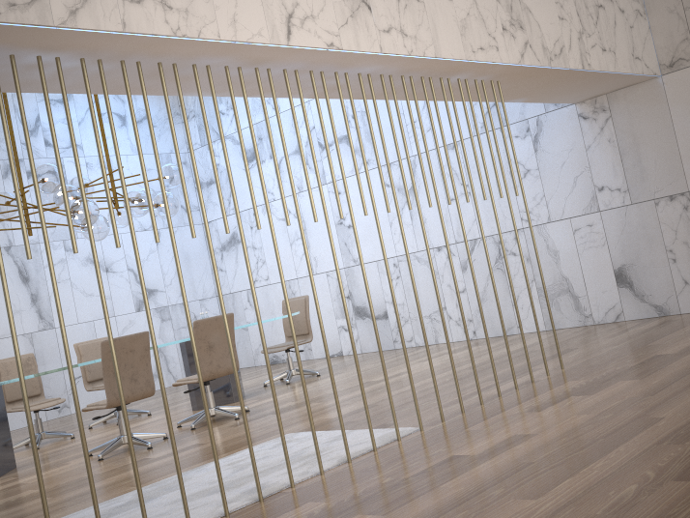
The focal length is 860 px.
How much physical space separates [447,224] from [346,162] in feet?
6.24

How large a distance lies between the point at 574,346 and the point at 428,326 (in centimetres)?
329

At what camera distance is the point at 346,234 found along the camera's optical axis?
484 inches

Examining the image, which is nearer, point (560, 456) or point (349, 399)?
point (560, 456)

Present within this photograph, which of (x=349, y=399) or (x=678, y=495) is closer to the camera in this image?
(x=678, y=495)

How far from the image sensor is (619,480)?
374 centimetres

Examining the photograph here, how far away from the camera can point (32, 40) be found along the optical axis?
4.01 m

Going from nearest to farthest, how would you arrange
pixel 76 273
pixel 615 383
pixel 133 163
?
pixel 615 383 → pixel 76 273 → pixel 133 163

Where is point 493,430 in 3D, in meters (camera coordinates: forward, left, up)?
(5.28, -0.90, -1.04)

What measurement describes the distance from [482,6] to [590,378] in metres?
2.96

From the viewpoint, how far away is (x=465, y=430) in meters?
5.45

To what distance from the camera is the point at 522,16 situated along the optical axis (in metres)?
7.11

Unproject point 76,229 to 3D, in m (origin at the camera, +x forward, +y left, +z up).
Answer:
(8.85, 2.80, 0.31)

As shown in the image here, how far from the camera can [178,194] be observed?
14190mm

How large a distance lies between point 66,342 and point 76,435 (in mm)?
5967

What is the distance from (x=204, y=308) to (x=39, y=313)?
9.59 feet

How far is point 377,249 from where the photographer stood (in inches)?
470

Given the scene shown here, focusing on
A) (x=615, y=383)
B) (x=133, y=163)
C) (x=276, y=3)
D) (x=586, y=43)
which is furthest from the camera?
(x=133, y=163)

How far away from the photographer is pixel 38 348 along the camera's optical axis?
12.0 meters

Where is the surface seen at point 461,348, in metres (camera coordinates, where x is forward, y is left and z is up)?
(10.33, -1.39, -1.06)

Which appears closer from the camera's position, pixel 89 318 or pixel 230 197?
pixel 89 318

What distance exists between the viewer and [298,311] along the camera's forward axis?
982cm

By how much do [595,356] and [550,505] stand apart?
412cm
